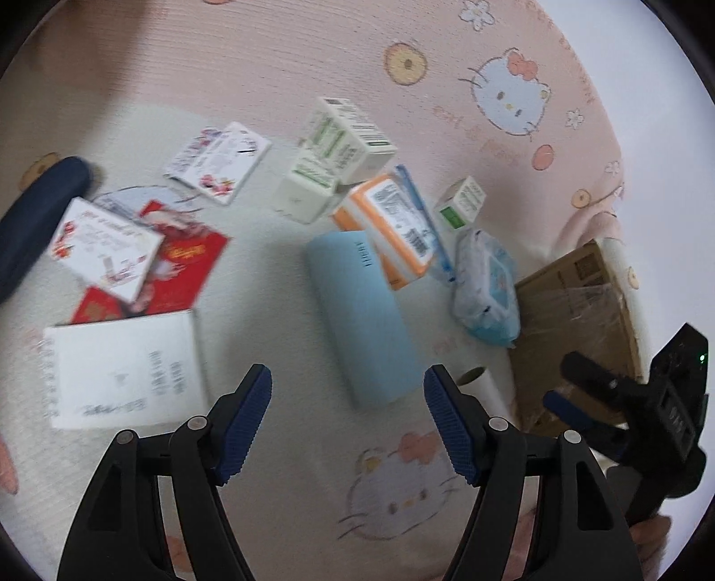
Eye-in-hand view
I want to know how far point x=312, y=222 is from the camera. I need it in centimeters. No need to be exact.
26 centimeters

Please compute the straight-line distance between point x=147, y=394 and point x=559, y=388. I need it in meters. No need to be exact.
0.45 meters

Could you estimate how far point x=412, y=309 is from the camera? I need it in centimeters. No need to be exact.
29 centimeters

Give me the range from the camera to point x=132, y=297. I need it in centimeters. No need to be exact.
16 centimeters

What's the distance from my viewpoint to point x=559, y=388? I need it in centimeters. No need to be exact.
28 centimeters

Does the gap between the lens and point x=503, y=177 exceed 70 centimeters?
nope

